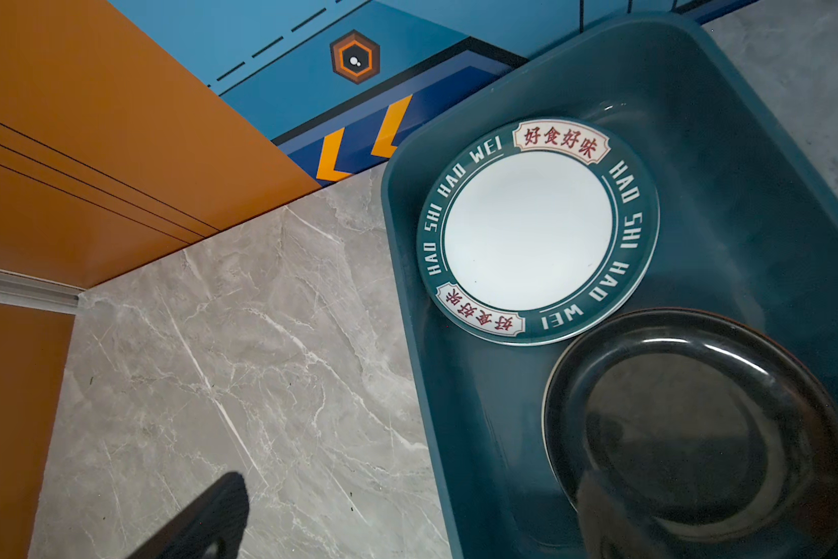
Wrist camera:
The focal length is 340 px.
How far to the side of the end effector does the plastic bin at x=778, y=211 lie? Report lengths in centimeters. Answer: It comes to 21.8 centimeters right.
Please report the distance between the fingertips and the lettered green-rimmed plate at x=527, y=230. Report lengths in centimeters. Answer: The lettered green-rimmed plate at x=527, y=230 is 23.5 centimeters away.
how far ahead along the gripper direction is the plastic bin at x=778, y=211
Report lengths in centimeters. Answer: The plastic bin at x=778, y=211: 14.2 centimeters.
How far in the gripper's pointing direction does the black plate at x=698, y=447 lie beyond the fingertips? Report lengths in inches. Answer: About 3.6 inches.
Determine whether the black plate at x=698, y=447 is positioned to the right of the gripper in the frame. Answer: Yes
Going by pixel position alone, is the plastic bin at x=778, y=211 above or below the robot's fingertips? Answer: In the photo, the plastic bin at x=778, y=211 is above the robot's fingertips.
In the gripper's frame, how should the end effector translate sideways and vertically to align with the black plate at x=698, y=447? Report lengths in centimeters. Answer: Move 18.0 centimeters right and 8.7 centimeters down.
